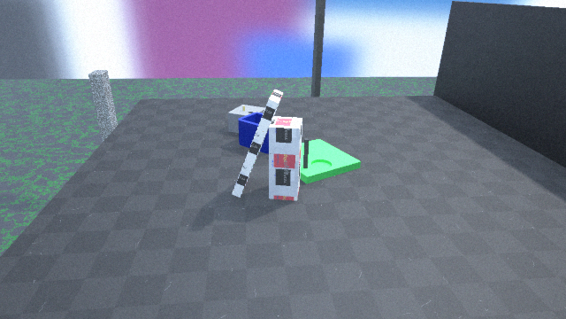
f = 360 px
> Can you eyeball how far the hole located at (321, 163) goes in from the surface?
0.6cm
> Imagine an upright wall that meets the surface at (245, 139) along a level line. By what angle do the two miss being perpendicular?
90°
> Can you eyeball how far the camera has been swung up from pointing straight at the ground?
65°
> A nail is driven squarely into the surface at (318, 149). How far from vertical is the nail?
0°
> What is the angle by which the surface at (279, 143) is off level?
90°
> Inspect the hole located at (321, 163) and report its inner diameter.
4.0cm
